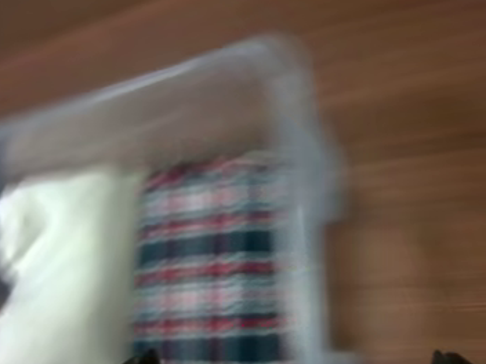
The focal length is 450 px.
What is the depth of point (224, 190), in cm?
38.6
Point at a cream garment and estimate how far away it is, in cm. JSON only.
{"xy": [64, 221], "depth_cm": 36.4}
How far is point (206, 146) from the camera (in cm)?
38.1
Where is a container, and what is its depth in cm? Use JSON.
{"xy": [220, 105], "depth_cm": 31.0}
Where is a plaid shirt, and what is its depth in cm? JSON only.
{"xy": [207, 304], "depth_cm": 36.1}
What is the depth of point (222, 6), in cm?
44.9
